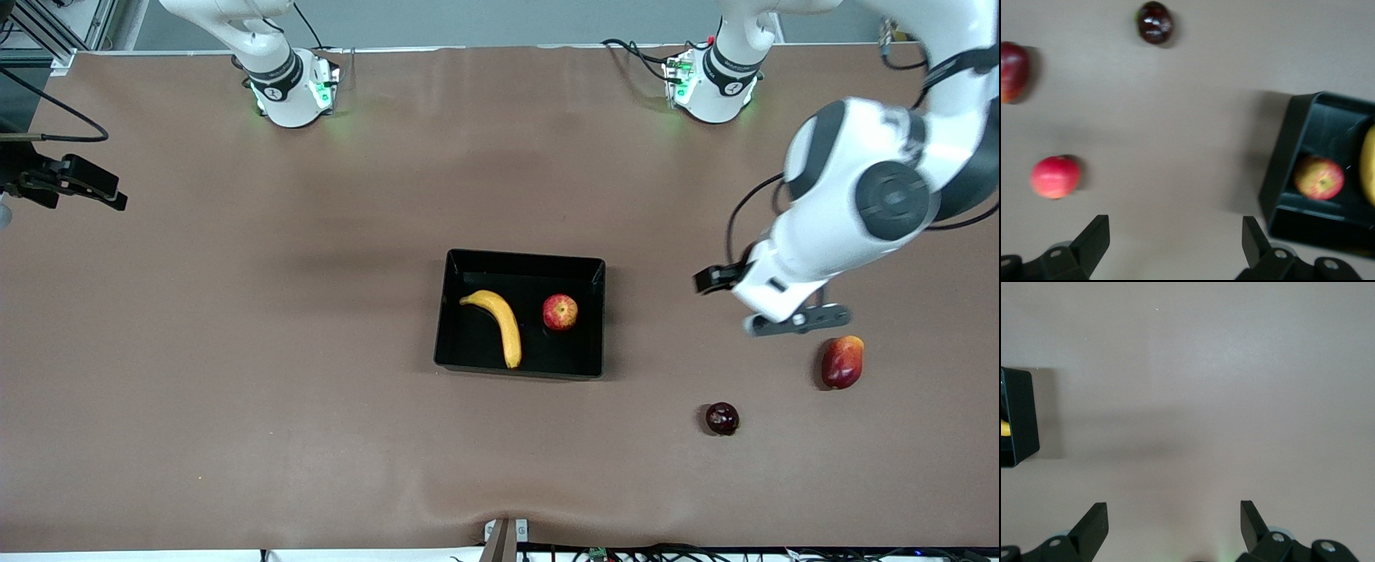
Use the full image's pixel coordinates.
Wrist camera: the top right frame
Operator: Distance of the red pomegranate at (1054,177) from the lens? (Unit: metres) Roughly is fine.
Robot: Approx. 0.40 m
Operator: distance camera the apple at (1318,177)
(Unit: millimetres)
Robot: Approx. 371 mm
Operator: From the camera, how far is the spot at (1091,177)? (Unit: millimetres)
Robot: Approx. 465 mm
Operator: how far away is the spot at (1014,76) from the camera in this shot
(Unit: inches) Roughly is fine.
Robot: Approx. 15 in
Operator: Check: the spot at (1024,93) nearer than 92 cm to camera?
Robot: Yes
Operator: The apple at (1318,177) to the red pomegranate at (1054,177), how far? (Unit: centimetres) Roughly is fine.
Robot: Approx. 45 cm
